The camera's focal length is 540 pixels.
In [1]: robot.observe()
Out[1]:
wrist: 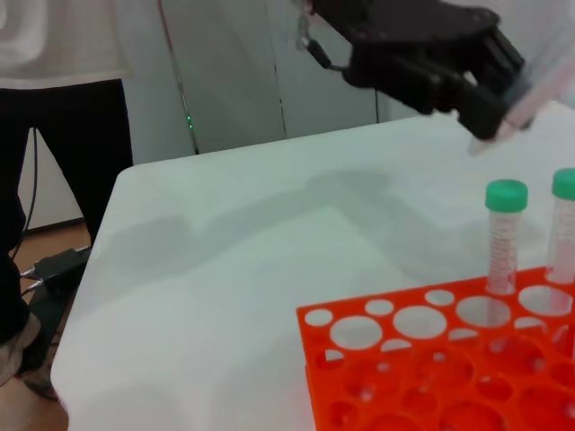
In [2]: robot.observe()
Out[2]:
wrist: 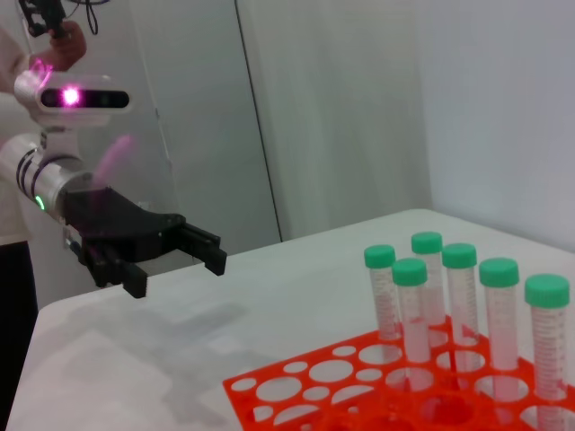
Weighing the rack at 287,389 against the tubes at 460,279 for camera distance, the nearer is the tubes.
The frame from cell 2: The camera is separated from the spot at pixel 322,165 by 1.43 meters.
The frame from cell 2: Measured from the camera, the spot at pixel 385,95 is 1.05 meters away.
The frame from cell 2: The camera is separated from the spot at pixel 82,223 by 0.47 meters.
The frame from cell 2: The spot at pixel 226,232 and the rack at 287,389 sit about 1.59 meters from each other.
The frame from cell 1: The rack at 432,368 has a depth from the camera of 0.30 meters.
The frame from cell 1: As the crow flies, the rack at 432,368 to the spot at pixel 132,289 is 0.29 meters.
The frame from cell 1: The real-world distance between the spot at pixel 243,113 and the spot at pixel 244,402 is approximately 1.64 meters.
